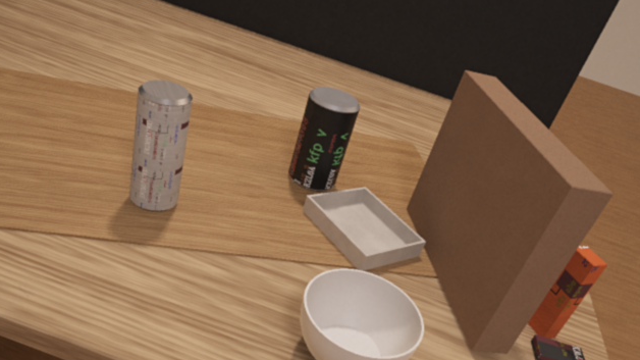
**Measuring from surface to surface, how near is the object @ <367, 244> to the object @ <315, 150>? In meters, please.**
0.03

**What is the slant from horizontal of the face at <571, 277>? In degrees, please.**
90

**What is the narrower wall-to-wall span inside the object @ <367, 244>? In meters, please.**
0.09

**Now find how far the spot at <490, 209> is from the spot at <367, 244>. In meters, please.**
0.16

